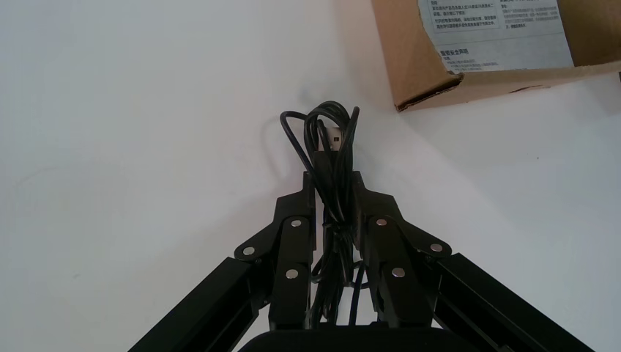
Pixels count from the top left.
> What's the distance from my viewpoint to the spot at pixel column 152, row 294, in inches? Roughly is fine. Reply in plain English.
The estimated depth of the spot at pixel column 152, row 294 from the camera is 6in.
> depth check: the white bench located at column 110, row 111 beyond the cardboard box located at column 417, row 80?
no
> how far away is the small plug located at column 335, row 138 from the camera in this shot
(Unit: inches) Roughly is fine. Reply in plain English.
The small plug located at column 335, row 138 is at a depth of 6in.
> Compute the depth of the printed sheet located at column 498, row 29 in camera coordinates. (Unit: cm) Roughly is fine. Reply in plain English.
The printed sheet located at column 498, row 29 is at a depth of 24cm.
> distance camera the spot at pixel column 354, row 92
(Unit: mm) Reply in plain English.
Looking through the camera, the spot at pixel column 354, row 92 is about 195mm away.
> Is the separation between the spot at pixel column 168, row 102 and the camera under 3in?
no
